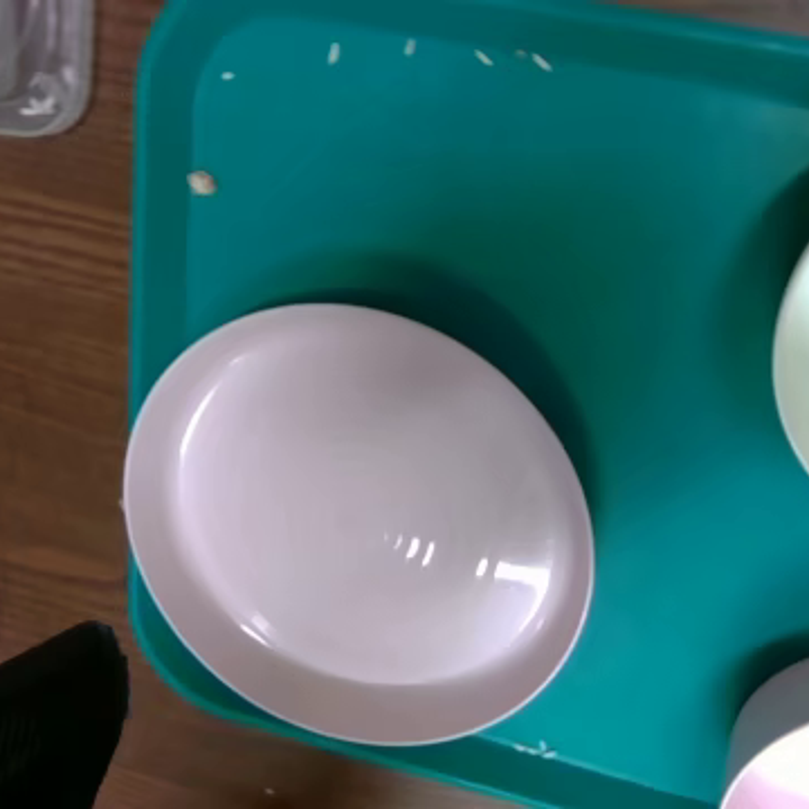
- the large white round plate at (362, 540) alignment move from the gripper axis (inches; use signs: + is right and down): -2, 4
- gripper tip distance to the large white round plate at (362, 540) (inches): 8
